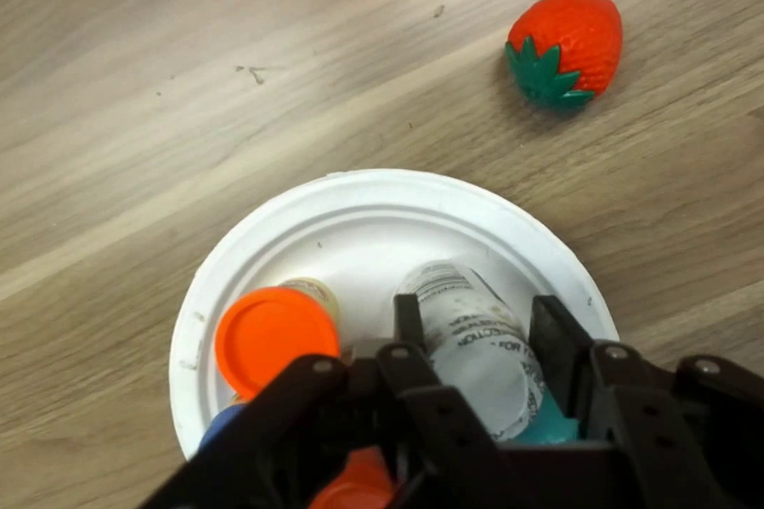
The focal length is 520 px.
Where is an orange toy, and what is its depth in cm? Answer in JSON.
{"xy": [571, 50], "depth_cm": 19.5}
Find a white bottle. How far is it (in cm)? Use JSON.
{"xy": [477, 343], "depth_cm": 15.6}
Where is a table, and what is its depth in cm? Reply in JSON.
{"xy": [707, 177], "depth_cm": 24.0}
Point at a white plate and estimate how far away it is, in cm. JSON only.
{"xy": [395, 187], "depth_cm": 23.1}
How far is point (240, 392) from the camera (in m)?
0.215
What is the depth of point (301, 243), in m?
0.250
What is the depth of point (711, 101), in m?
0.234
